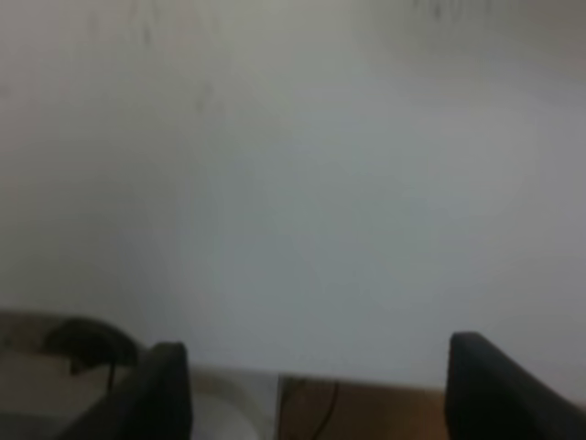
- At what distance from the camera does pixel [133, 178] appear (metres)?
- roughly 0.305 metres
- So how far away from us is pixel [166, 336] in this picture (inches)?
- roughly 12.6 inches
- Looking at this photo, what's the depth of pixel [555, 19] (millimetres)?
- roughly 273 millimetres
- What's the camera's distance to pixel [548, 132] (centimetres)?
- roughly 28.2 centimetres
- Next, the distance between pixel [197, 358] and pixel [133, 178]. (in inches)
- roughly 4.3 inches
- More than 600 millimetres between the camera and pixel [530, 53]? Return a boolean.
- false
